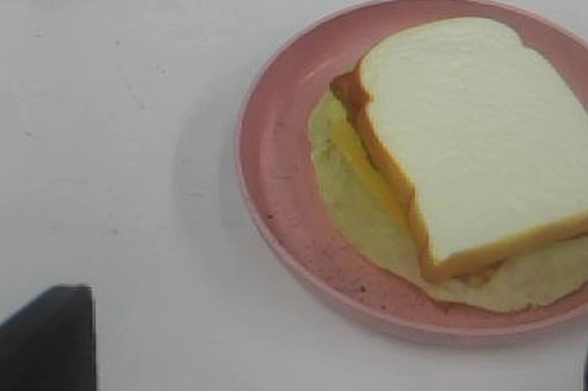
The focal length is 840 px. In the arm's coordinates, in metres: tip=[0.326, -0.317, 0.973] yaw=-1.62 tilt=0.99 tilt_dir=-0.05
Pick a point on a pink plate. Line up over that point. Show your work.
Pink plate: pixel (284, 192)
Where the gripper would land: below the picture
Gap right in the picture ≈ -0.021 m
Gap up in the picture ≈ 0.174 m
Picture right, in the arm's axes = (cos(yaw), sin(yaw)) = (cos(-1.62), sin(-1.62)) = (-0.049, -0.999)
Picture up, in the arm's axes = (-sin(yaw), cos(yaw)) = (0.999, -0.049)
Move = gap right × picture right + gap up × picture up = -0.021 × (-0.049, -0.999) + 0.174 × (0.999, -0.049) = (0.175, 0.012) m
Target = tip + move = (0.326, -0.317) + (0.175, 0.012) = (0.501, -0.305) m
Length of the move = √(0.175² + 0.012²) = 0.175 m
Already lined up (within 0.02 m)? 0.175 ≥ 0.02, so no
